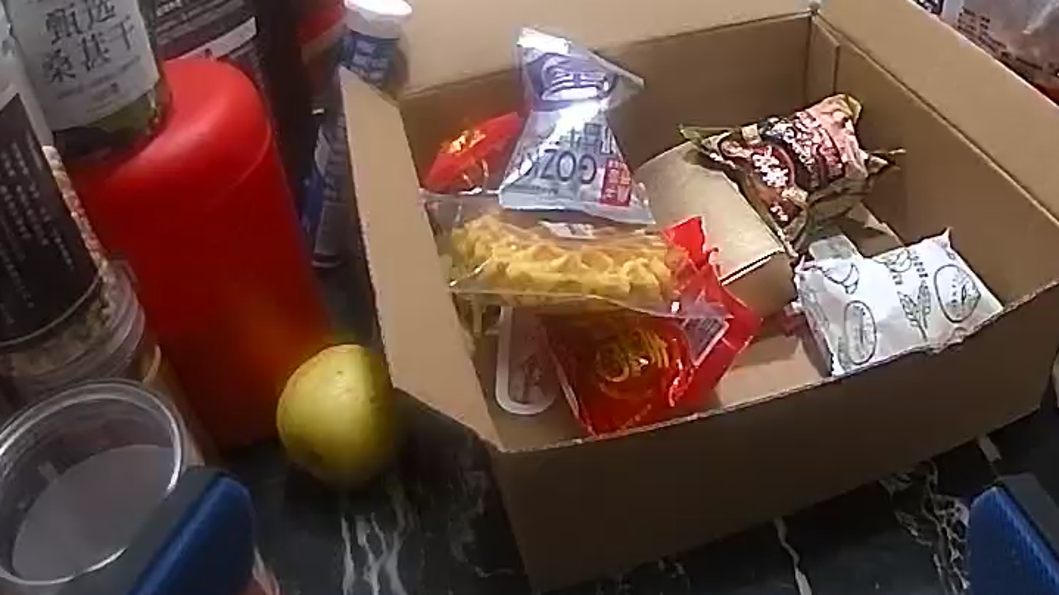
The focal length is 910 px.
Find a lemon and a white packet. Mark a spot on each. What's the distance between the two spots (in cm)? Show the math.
Lemon: at (338, 413), depth ≈ 33.6 cm
White packet: at (891, 305), depth ≈ 35.9 cm
Gap across the image ≈ 22.6 cm
Depth gap = 35.9 − 33.6 = 2.3 cm
Total distance = √(gap across the image² + depth gap²) = √(22.6² + 2.3²) = 22.7 cm
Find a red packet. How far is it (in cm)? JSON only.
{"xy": [637, 364], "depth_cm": 36.6}
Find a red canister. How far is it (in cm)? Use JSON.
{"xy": [195, 226], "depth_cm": 31.2}
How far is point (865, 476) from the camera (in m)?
0.337
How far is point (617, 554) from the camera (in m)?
0.313
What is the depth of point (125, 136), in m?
0.290
